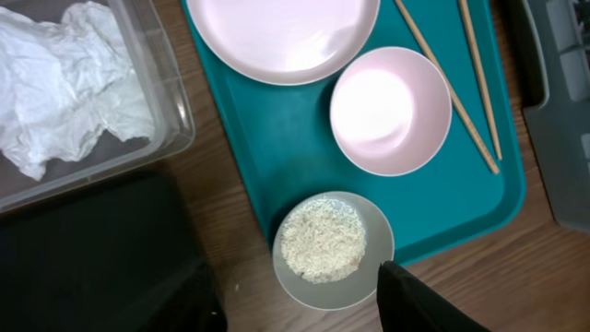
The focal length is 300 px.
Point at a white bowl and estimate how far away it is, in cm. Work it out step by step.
Pixel: (392, 105)
Endpoints: (347, 68), (434, 154)
Apparent size = sqrt((434 - 347)^2 + (154 - 68)^2) = 122 px
True size: about 11.8 cm
Depth = focal length * true size / apparent size = 300 * 11.8 / 122 = 29.0 cm
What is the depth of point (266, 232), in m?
0.316
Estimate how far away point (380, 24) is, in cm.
31.7
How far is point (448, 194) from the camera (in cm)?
34.9
